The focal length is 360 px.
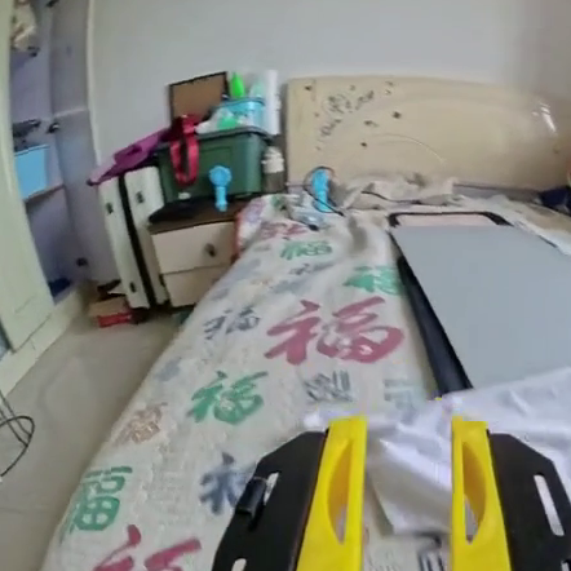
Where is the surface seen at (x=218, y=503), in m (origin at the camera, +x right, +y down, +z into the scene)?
(-0.096, 0.251, 0.394)

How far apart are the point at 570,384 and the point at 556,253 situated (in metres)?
0.796

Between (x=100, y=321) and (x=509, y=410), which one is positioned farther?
(x=100, y=321)

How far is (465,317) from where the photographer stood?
0.667 meters

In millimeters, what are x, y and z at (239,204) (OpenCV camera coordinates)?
(-271, -462, 2159)

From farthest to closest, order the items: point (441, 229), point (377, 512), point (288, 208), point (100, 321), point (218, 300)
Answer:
1. point (100, 321)
2. point (288, 208)
3. point (441, 229)
4. point (218, 300)
5. point (377, 512)

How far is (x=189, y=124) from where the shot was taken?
218.3 cm

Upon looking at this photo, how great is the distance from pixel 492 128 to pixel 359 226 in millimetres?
1413

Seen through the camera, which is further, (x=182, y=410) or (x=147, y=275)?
(x=147, y=275)

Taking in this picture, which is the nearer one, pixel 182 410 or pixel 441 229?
pixel 182 410

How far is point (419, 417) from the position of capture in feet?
1.407

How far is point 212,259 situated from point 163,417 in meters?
1.555

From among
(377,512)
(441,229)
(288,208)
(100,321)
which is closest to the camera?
(377,512)

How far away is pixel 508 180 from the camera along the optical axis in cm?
214.5

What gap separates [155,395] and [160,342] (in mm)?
1592

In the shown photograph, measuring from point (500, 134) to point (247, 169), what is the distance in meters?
1.576

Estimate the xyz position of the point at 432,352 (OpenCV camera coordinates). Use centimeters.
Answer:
(24.9, 10.7, 58.4)

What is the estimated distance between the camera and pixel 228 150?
217.8cm

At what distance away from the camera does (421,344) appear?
2.072 feet

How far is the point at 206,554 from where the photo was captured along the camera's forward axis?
0.330 meters

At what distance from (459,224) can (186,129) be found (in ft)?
5.346

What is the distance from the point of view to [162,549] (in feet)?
1.136

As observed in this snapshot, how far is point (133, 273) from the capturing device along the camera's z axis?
7.913 ft
